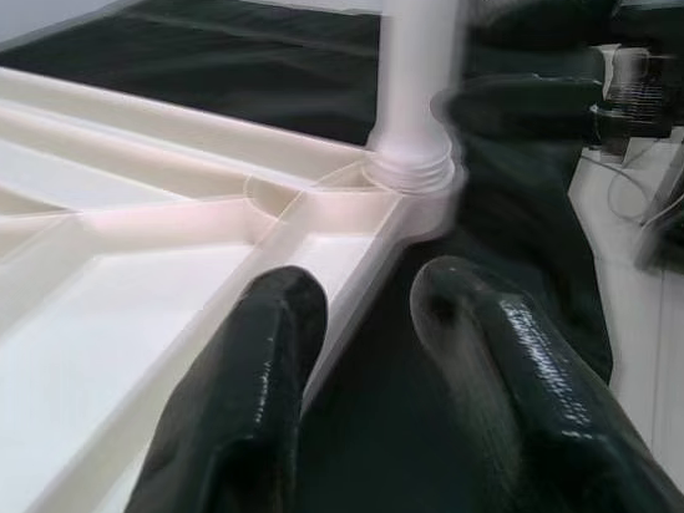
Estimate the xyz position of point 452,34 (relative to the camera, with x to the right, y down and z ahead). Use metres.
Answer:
(0.052, -0.105, 0.239)

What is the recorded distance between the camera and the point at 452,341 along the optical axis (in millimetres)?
82

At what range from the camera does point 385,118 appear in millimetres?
265

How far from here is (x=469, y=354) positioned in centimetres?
7.5

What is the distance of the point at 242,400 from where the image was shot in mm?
60

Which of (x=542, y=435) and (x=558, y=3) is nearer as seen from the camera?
(x=542, y=435)

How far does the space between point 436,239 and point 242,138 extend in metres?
0.13

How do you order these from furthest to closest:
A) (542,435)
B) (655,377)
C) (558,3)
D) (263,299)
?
(655,377) > (558,3) > (263,299) > (542,435)

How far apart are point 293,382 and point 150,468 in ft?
0.07

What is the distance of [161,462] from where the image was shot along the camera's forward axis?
2.35 inches

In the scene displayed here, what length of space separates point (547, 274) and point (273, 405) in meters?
0.24

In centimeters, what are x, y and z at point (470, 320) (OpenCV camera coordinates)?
(1.9, 1.0, 7.6)

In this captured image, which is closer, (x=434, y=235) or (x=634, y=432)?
(x=634, y=432)

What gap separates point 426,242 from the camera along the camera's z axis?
28.4 centimetres

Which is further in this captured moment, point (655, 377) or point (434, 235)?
point (655, 377)

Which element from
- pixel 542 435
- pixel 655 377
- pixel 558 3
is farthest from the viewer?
pixel 655 377

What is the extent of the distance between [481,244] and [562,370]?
23.0cm

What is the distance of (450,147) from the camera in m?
0.28

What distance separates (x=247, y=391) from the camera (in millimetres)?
61

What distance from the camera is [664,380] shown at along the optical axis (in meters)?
0.88

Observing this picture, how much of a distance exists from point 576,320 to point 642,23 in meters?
0.14

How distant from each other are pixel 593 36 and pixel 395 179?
110mm

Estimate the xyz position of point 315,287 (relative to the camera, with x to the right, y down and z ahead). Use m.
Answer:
(-0.005, 0.006, 0.096)
